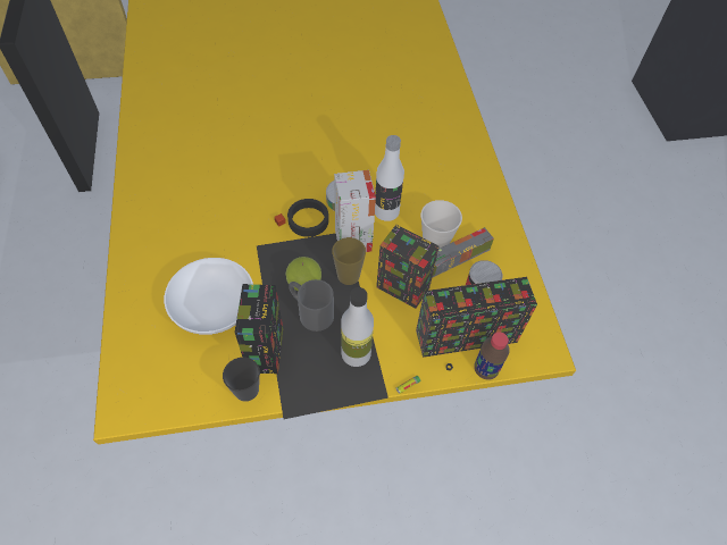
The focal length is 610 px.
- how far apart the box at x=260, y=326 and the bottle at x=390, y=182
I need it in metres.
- Approximately 0.45 m.
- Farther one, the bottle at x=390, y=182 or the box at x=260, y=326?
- That would be the bottle.
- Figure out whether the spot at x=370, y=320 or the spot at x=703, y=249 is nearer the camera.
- The nearer one is the spot at x=370, y=320.
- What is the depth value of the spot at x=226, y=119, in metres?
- Approximately 1.61 m.
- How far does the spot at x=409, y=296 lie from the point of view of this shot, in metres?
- That's 1.29 m.
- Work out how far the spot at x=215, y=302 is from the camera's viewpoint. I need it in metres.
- Around 1.30 m.
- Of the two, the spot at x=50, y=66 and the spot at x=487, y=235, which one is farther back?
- The more distant is the spot at x=50, y=66.
